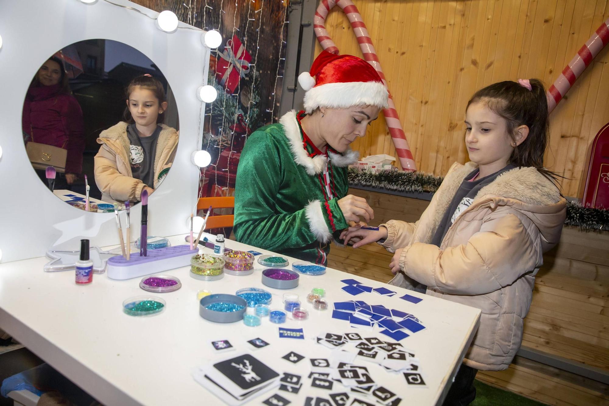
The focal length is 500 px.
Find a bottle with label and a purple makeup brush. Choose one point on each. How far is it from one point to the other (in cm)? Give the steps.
Bottle with label: at (84, 265), depth ≈ 100.7 cm
Purple makeup brush: at (143, 224), depth ≈ 110.4 cm
Difference in the image plane ≈ 11.9 cm
Depth difference = 110.4 − 100.7 = 9.7 cm
Distance = √(difference in the image plane² + depth difference²) = √(11.9² + 9.7²) = 15.4 cm
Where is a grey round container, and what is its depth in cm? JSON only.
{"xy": [221, 314], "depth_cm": 91.5}
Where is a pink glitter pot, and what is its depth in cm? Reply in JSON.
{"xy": [160, 283], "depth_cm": 104.5}
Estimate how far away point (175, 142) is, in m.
1.39
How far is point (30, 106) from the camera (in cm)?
104.3
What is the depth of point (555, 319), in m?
2.16
